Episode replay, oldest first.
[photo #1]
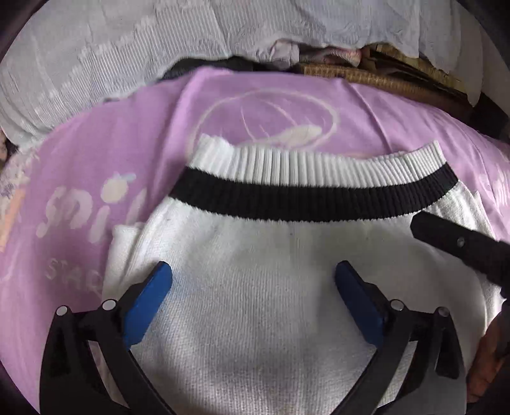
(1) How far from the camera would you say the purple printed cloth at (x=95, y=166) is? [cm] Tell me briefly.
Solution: Approximately 17.5 cm.
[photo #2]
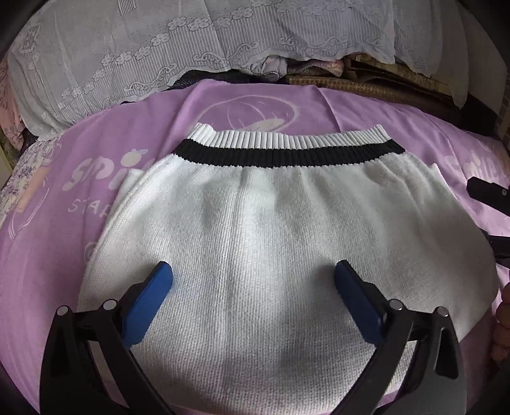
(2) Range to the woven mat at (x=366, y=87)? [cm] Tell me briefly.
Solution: The camera is 39.1 cm from the woven mat at (x=366, y=87).
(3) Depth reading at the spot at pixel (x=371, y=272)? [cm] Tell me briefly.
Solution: Approximately 9.8 cm.
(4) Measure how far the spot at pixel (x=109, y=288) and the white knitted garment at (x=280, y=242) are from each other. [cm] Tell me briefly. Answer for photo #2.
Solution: Roughly 12.0 cm in a straight line.
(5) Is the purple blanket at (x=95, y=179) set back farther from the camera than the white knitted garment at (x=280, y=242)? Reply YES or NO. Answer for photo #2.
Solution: YES
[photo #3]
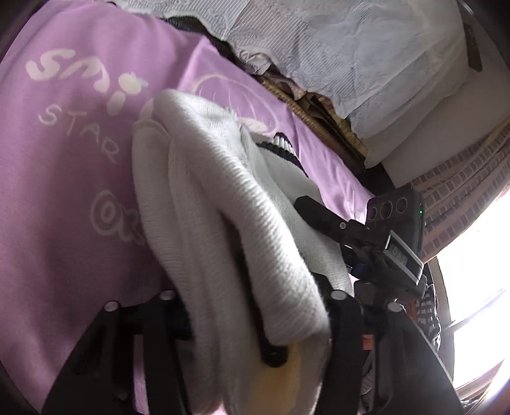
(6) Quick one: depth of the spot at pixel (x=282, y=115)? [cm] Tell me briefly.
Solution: Depth: 35.0 cm.
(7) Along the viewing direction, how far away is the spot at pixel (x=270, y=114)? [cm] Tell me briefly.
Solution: 32.1 cm or so.
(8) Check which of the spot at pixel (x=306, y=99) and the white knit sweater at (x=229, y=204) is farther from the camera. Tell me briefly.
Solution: The spot at pixel (x=306, y=99).
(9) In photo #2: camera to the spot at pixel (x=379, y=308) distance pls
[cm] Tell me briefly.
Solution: It's roughly 6.2 cm from the lens.
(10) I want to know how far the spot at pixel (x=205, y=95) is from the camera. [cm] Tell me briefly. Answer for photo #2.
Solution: 32.7 cm or so.
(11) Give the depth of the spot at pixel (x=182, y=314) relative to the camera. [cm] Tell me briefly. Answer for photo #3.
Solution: Estimated at 7.7 cm.
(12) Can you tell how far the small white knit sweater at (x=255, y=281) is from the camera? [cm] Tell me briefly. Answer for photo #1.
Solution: Its depth is about 9.9 cm.
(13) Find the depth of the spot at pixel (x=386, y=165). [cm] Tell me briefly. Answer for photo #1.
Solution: It's 14.1 cm away.
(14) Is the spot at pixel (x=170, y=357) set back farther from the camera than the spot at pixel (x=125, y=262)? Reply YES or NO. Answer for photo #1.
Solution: NO
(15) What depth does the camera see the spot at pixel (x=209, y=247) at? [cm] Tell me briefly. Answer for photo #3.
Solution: Looks like 8.0 cm.
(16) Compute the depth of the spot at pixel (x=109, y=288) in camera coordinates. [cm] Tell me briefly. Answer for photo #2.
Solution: Somewhere near 9.6 cm.
